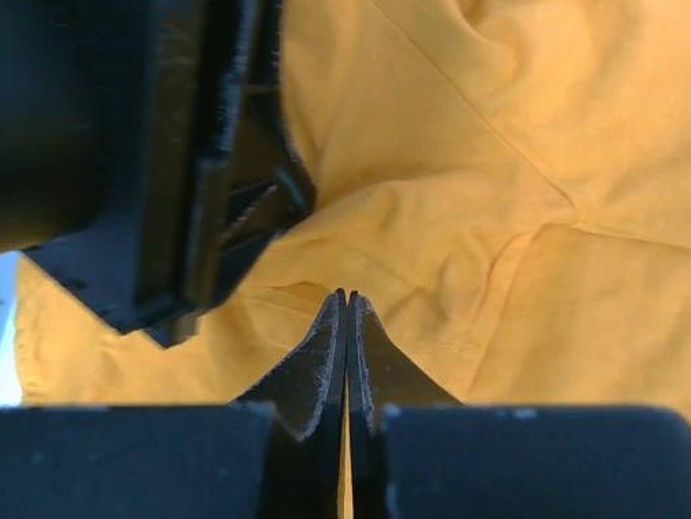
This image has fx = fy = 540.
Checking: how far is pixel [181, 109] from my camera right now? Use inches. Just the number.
3.9
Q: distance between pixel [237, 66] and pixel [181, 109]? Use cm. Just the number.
1.6
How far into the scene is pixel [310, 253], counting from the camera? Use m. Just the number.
0.207
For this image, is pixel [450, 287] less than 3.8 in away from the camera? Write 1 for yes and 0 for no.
0
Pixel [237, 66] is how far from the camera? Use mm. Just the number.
106
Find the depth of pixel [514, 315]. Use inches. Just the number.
7.6
